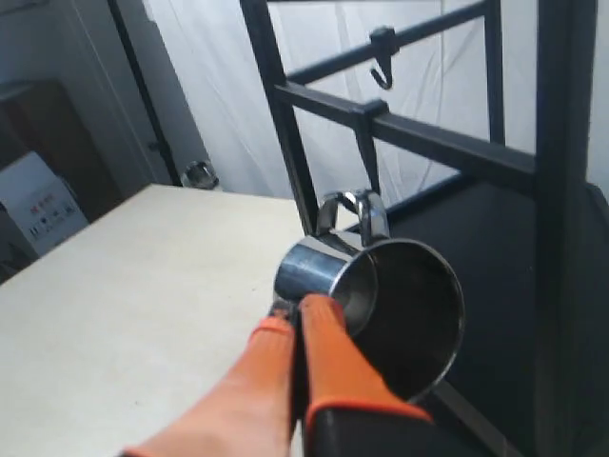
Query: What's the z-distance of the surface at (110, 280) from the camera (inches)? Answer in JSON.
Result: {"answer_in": 30.6}
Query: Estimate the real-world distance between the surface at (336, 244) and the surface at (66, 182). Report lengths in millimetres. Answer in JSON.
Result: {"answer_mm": 1802}
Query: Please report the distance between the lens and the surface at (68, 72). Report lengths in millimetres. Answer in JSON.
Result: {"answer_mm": 1752}
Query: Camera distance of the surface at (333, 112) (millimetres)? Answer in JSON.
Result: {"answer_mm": 250}
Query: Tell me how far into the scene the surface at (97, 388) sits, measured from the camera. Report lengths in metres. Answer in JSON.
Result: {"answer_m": 0.573}
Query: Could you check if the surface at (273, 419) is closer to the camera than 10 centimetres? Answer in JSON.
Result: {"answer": true}
